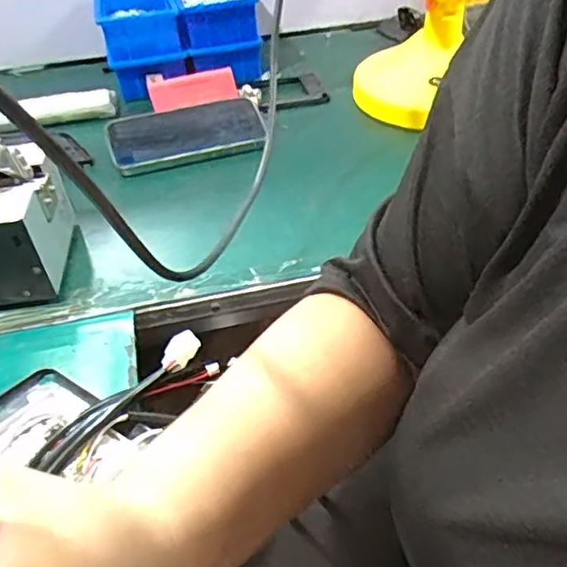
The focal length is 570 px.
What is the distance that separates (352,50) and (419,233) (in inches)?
25.46

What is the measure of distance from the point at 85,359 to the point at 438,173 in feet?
0.937

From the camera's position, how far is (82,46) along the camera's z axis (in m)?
0.907

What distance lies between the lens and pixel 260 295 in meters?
0.476

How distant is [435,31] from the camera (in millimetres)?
693

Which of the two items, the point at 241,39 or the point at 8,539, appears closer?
the point at 8,539

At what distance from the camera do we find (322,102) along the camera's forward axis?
0.740 metres

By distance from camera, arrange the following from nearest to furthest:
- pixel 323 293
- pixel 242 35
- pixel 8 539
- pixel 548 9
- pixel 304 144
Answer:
pixel 8 539, pixel 548 9, pixel 323 293, pixel 304 144, pixel 242 35

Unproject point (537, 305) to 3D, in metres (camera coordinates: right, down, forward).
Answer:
(0.095, 0.008, 0.211)

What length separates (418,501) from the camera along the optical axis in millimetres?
253

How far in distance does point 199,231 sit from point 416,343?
1.039ft

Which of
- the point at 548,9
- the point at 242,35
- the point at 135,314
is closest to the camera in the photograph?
the point at 548,9

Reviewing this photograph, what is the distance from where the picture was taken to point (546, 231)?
216 mm

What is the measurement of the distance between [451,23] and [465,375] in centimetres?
57.5

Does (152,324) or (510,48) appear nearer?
(510,48)

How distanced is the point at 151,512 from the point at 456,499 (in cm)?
12.6

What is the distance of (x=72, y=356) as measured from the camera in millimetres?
420

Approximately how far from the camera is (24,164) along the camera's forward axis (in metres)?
0.483

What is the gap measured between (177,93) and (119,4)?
0.249 meters

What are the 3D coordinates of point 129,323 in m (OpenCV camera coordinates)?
(-0.120, 0.033, 0.450)

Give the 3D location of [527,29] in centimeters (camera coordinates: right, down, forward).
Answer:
(9.3, -9.5, 22.4)

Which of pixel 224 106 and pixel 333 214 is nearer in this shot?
pixel 333 214

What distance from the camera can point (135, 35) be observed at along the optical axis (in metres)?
0.757
